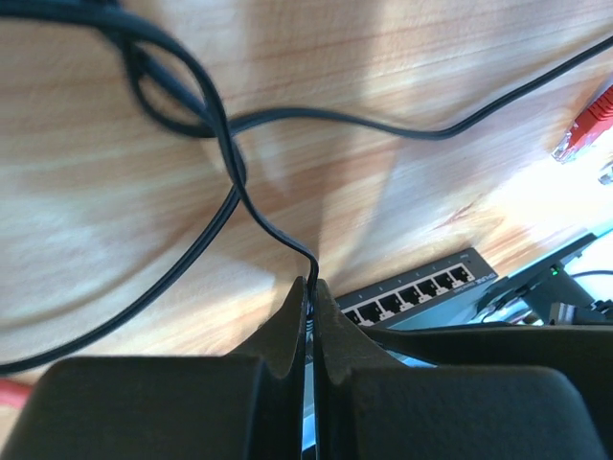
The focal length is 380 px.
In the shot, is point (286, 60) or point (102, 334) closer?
point (286, 60)

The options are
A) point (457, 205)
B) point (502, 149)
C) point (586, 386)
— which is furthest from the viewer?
point (457, 205)

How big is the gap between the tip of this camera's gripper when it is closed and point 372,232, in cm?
3.3

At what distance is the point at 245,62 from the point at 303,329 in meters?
0.064

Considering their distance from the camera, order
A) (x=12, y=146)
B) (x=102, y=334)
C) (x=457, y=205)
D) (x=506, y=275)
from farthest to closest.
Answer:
(x=506, y=275) → (x=457, y=205) → (x=102, y=334) → (x=12, y=146)

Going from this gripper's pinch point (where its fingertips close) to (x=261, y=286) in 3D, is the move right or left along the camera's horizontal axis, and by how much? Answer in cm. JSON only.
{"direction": "left", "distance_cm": 1.9}

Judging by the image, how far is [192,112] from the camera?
0.235ft

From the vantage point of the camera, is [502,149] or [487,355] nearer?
[487,355]

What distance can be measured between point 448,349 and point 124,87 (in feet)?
0.406

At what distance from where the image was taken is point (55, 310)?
0.313 feet

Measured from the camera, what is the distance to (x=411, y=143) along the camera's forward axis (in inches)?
4.64

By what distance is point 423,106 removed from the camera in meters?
0.107

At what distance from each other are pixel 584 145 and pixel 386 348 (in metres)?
0.138

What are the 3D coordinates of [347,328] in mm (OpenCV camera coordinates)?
(9, 24, 94)

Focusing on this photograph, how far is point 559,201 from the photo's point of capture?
280mm

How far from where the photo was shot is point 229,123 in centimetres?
7.7

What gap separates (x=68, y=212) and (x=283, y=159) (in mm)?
49

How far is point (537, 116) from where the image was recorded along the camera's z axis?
14.9cm

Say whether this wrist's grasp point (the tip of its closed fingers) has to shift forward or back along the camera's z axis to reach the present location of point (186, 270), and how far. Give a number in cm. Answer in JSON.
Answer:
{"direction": "back", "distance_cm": 4.3}

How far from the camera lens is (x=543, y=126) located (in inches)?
6.25

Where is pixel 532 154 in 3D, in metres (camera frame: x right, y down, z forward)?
(0.105, -0.037, 0.178)

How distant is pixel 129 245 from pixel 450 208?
0.142m

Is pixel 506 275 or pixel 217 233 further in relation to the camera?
pixel 506 275

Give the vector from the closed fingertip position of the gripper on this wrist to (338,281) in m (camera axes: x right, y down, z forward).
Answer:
(0.013, 0.003, 0.029)

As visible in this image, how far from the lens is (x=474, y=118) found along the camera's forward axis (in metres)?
0.120

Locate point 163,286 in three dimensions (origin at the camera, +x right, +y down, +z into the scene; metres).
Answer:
(-0.043, 0.015, 0.106)

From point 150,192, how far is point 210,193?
14 millimetres
